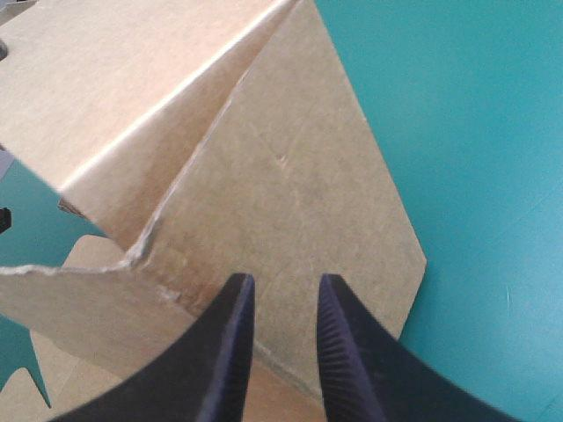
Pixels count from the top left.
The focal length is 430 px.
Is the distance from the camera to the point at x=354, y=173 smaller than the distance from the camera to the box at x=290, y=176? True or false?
false

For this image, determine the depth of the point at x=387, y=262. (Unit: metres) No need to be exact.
0.22 m

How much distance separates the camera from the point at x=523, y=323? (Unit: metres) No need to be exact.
0.23 m

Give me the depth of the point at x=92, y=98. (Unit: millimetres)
120 mm

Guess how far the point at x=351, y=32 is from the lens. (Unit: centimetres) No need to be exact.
39 cm

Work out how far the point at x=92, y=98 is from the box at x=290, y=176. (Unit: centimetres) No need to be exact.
6 cm

